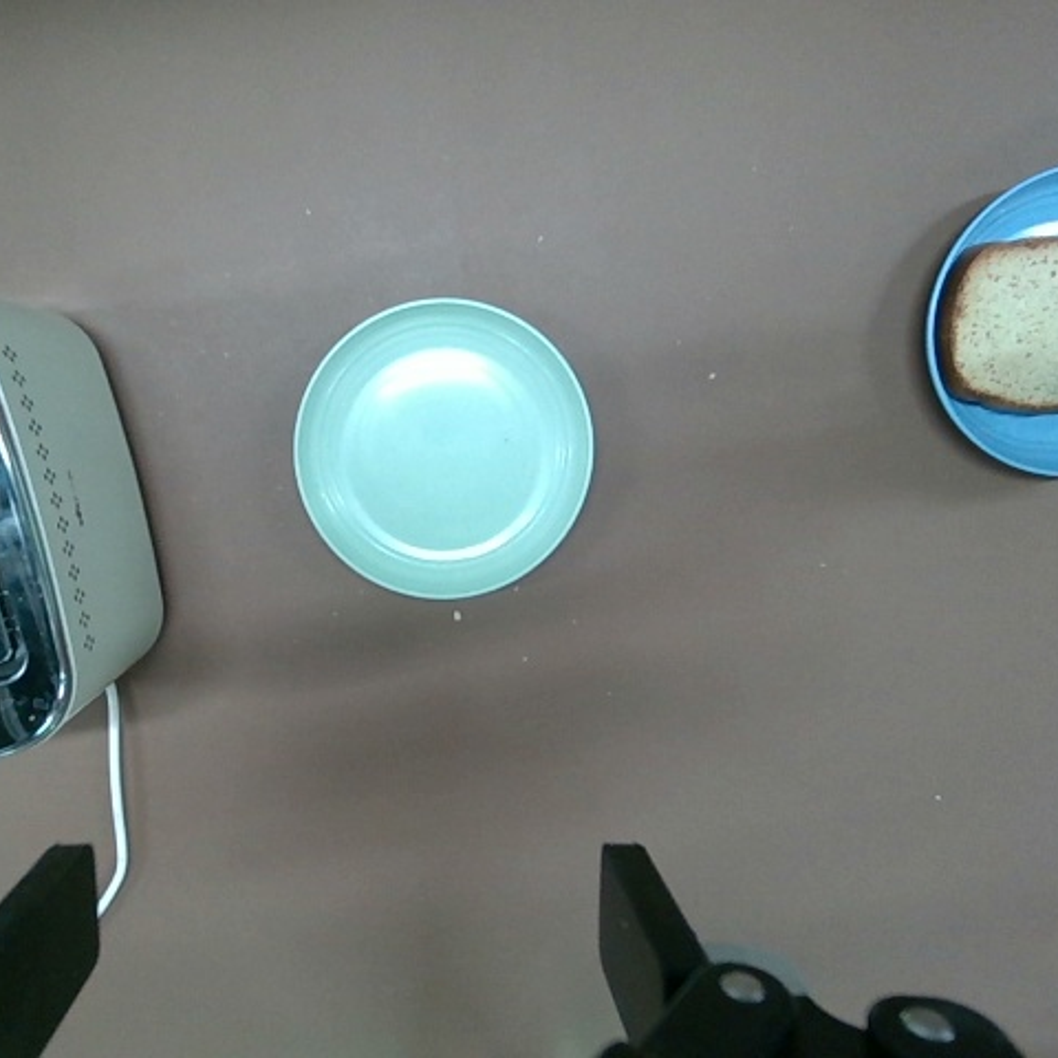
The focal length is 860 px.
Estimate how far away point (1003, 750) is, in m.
0.614
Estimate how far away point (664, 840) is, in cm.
63.2
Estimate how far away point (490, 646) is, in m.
0.612
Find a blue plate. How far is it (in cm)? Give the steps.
Pixel: (446, 435)
Edges: (443, 300), (443, 598)
Span in the image = 598 − 300 = 298 px
Physical span ≈ 19.9 cm
Depth = focal length × physical span ÷ span in the image = 860 × 19.9 ÷ 298 = 57.4 cm
